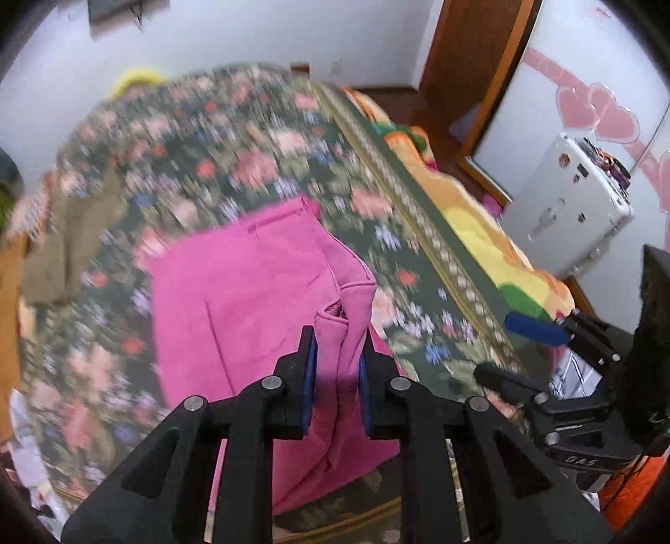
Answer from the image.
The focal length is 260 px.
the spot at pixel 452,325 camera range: 21.9 centimetres
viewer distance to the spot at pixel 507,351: 20.9 centimetres
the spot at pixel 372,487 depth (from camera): 11.7 centimetres
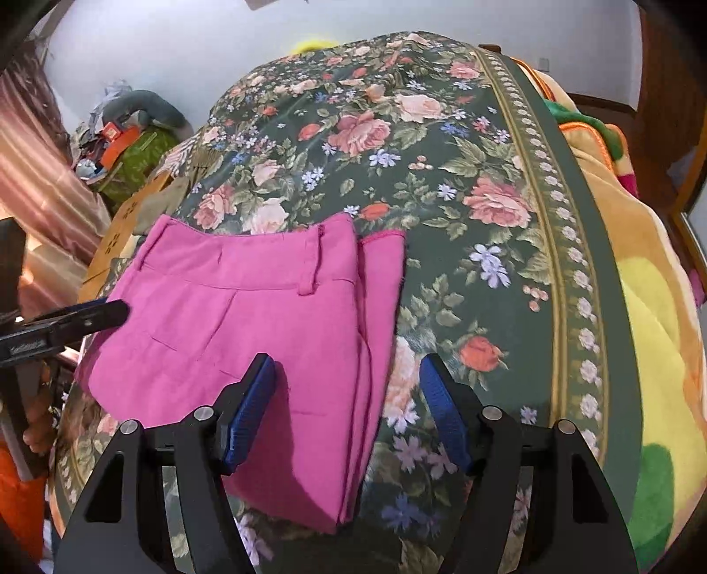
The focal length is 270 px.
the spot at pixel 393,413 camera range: 10.9 centimetres
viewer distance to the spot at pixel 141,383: 12.6 centimetres
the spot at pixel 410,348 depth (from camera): 12.5 centimetres
